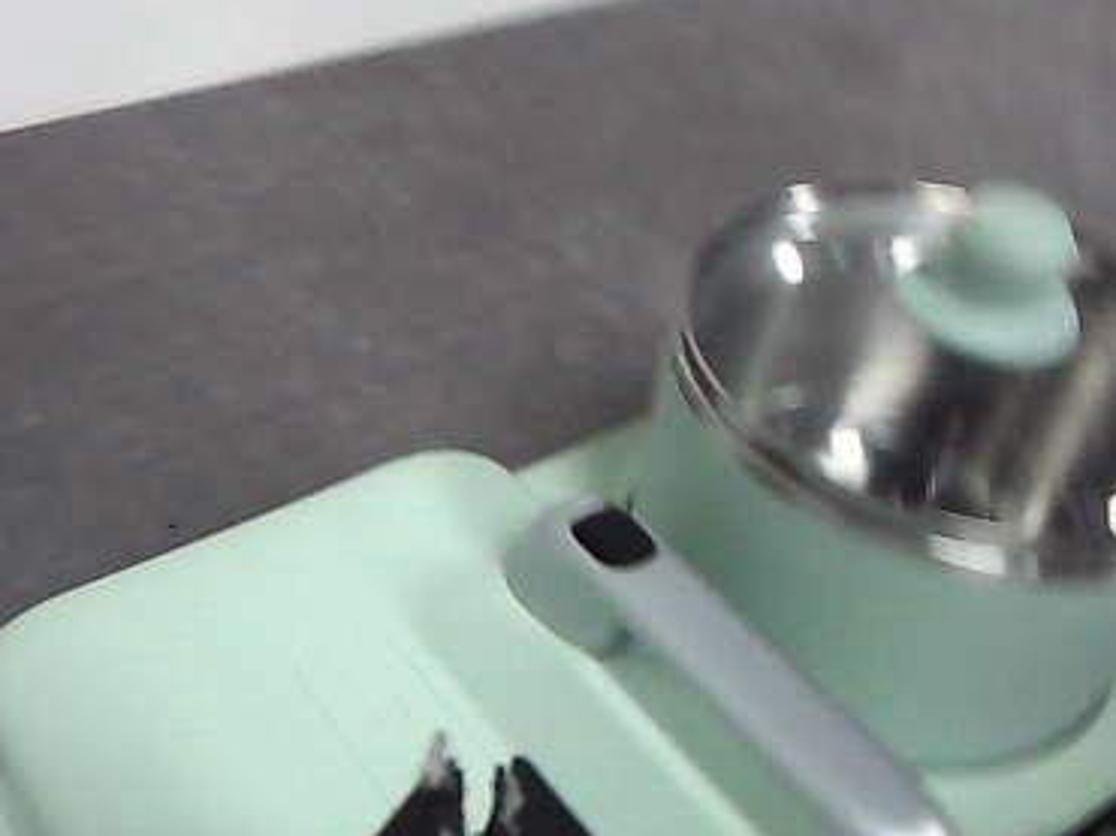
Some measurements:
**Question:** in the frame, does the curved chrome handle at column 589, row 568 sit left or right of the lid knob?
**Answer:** left

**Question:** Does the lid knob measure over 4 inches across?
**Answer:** Nope.

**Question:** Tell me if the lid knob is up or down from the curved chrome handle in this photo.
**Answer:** up

